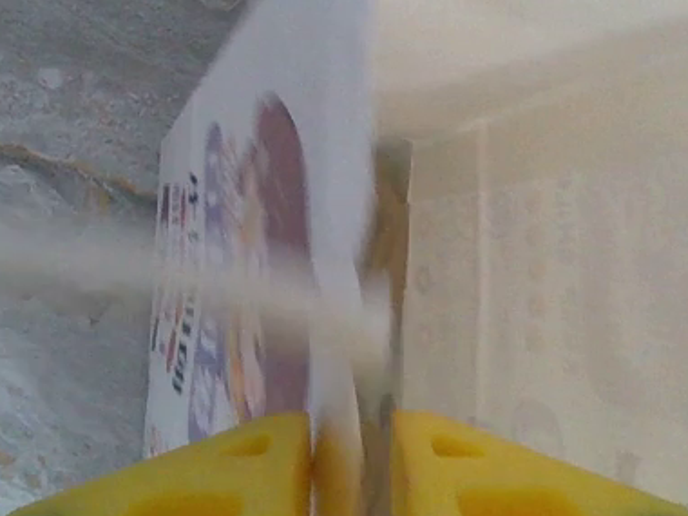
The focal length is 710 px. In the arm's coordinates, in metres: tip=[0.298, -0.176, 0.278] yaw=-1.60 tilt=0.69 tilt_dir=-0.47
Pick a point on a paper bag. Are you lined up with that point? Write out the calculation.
Paper bag: at (643, 84)
Where the gripper would land if lowered vertically: (350, 453)
Gap right in the image ≈ 0.103 m
Gap up in the image ≈ 0.078 m
Image right, in the arm's axes = (cos(yaw), sin(yaw)) = (cos(-1.60), sin(-1.60)) = (-0.029, -1.000)
Image up, in the arm's axes = (-sin(yaw), cos(yaw)) = (1.000, -0.029)
Move = gap right * image right + gap up * image up = 0.103 * (-0.029, -1.000) + 0.078 * (1.000, -0.029) = (0.075, -0.105) m
Target = tip + move = (0.298, -0.176) + (0.075, -0.105) = (0.373, -0.281) m
Distance to move = sqrt(0.075^2 + (-0.105)^2) = 0.129 m
Lined up (within 0.02 m)? 0.129 >= 0.02, so no
